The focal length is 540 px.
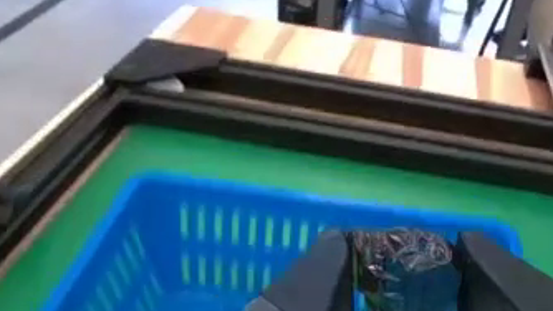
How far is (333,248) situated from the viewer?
9.6cm

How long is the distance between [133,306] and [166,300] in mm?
22

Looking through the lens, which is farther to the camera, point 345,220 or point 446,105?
point 446,105

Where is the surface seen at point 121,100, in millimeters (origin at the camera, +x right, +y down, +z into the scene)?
(-79, -29, 293)

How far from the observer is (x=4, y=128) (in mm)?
1508

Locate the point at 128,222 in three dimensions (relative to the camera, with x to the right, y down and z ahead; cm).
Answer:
(-4.6, 2.2, 18.0)

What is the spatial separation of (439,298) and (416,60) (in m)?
0.288

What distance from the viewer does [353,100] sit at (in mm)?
313

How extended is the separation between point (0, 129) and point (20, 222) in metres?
1.410

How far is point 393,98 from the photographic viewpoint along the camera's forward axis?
0.308 metres

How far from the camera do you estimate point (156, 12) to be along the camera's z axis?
2158 mm

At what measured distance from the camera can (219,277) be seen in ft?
0.670

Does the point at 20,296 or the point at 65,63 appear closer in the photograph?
the point at 20,296

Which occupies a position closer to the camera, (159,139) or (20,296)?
(20,296)

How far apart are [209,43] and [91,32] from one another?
1.771 metres

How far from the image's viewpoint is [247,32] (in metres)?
0.383

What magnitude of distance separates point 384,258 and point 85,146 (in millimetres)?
202

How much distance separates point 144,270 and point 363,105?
6.66 inches

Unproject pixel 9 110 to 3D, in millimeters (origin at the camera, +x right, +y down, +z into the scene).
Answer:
(-717, -123, 1575)

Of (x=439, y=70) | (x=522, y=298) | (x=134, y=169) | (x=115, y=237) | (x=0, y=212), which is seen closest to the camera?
(x=522, y=298)

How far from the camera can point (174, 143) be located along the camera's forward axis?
0.958 ft

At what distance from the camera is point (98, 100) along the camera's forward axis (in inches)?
11.47

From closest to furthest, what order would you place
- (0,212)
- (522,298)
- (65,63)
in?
(522,298) → (0,212) → (65,63)
